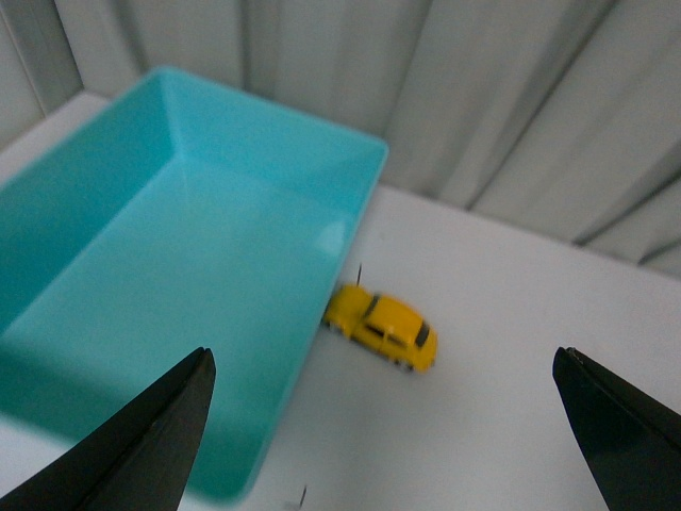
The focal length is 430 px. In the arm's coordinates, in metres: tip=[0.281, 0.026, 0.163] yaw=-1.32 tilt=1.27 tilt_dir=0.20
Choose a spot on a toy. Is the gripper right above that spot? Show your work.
Toy: at (383, 329)
Spot straight below the gripper: below the image
Offset right in the image ≈ 0.069 m
Offset up in the image ≈ 0.143 m
Image right, in the arm's axes = (cos(yaw), sin(yaw)) = (cos(-1.32), sin(-1.32)) = (0.248, -0.969)
Image up, in the arm's axes = (-sin(yaw), cos(yaw)) = (0.969, 0.248)
Move = offset right × image right + offset up × image up = 0.069 × (0.248, -0.969) + 0.143 × (0.969, 0.248) = (0.156, -0.031) m
New position = tip + move = (0.281, 0.026) + (0.156, -0.031) = (0.437, -0.005) m
Length of the move = √(0.156² + (-0.031)²) = 0.159 m
Lined up (within 0.02 m)? 0.159 ≥ 0.02, so no
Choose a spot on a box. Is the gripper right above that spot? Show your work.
Box: at (160, 277)
Spot straight below the gripper: below the image
Offset right in the image ≈ -0.127 m
Offset up in the image ≈ 0.194 m
Image right, in the arm's axes = (cos(yaw), sin(yaw)) = (cos(-1.32), sin(-1.32)) = (0.248, -0.969)
Image up, in the arm's axes = (-sin(yaw), cos(yaw)) = (0.969, 0.248)
Move = offset right × image right + offset up × image up = -0.127 × (0.248, -0.969) + 0.194 × (0.969, 0.248) = (0.156, 0.171) m
New position = tip + move = (0.281, 0.026) + (0.156, 0.171) = (0.437, 0.197) m
Length of the move = √(0.156² + 0.171²) = 0.231 m
Lined up (within 0.02 m)? 0.231 ≥ 0.02, so no
